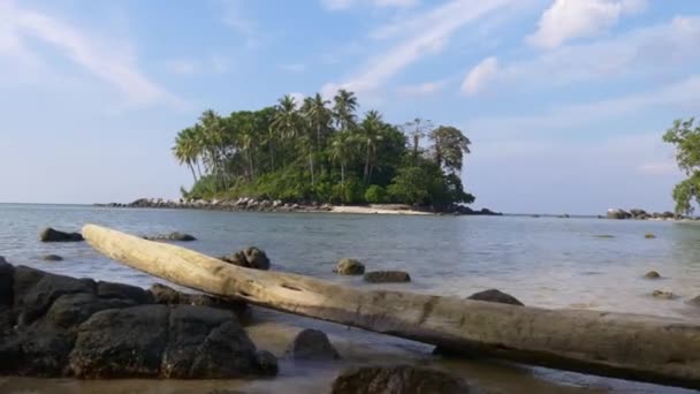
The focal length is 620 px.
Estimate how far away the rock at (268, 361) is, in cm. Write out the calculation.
Edge pixels: (266, 350), (266, 376)
Real size ≈ 21.9 cm
Apparent size = 376 − 350 = 26 px
Distance from the camera = focal length × real size / apparent size = 620 × 21.9 / 26 = 522.2 cm
